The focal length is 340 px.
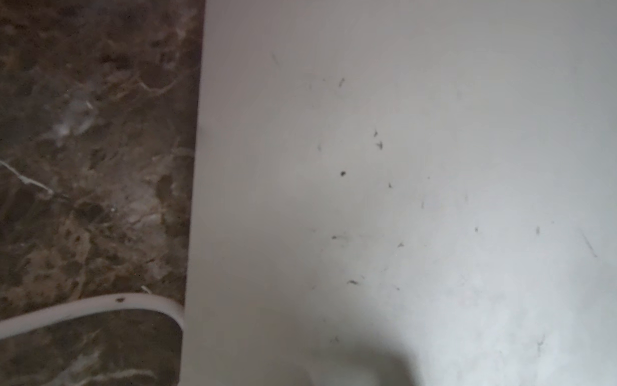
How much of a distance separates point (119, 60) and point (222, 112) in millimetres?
42

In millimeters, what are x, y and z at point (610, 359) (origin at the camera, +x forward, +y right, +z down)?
(90, 99, 51)

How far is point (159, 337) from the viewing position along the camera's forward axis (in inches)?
4.60

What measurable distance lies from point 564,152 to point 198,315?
123 millimetres

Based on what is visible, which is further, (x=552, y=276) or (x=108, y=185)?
(x=108, y=185)

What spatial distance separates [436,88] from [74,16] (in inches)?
4.58

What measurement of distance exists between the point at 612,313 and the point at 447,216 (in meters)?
0.064

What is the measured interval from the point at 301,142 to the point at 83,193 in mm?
72

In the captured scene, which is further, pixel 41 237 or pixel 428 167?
pixel 41 237

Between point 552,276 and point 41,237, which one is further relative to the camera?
point 41,237

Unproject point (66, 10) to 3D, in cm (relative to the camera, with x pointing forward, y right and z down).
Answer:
(12.7, -7.4, -5.3)

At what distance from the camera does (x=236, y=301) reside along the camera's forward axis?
10.2 centimetres

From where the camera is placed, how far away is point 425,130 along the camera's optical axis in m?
0.101

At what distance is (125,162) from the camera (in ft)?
0.401

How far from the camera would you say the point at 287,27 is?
0.108 m

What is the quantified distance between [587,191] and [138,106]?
14.8 cm

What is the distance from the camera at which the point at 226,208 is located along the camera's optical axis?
0.105m

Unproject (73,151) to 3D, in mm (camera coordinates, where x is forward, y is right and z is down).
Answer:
(124, -72, -11)

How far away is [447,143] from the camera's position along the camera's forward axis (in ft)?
0.328

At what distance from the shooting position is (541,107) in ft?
0.323

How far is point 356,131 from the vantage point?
0.103 metres
